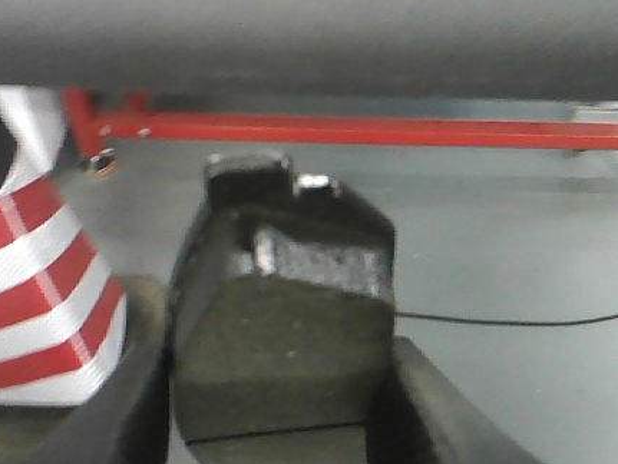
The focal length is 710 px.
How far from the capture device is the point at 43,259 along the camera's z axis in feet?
3.061

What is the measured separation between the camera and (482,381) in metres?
1.290

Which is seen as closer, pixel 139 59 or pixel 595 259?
pixel 139 59

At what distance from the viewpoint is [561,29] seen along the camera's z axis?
59.8cm

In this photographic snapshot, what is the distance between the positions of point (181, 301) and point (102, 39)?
1.864ft

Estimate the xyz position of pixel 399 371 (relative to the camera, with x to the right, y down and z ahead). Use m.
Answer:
(0.013, 0.020, 0.105)

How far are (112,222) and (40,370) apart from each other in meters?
0.518

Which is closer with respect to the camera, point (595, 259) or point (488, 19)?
point (488, 19)

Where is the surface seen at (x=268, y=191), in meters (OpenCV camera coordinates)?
(-0.006, -0.006, 0.106)

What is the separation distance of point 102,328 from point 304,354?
3.420 ft

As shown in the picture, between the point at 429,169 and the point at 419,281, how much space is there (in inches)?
12.34

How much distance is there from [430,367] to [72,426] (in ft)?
0.170

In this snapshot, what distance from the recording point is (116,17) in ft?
2.050

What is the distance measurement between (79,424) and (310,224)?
0.042 metres

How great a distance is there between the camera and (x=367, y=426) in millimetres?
126

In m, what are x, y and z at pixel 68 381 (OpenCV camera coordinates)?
(-0.368, 0.229, 1.073)

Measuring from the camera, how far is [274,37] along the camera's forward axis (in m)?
0.609

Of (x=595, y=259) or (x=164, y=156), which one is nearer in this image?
(x=595, y=259)

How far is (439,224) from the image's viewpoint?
60.07 inches

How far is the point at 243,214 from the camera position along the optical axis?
104 millimetres

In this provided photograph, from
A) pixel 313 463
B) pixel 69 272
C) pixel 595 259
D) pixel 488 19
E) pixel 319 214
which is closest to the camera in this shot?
pixel 319 214

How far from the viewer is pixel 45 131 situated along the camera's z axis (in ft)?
4.674

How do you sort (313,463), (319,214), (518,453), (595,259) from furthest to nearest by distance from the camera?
1. (595,259)
2. (313,463)
3. (319,214)
4. (518,453)
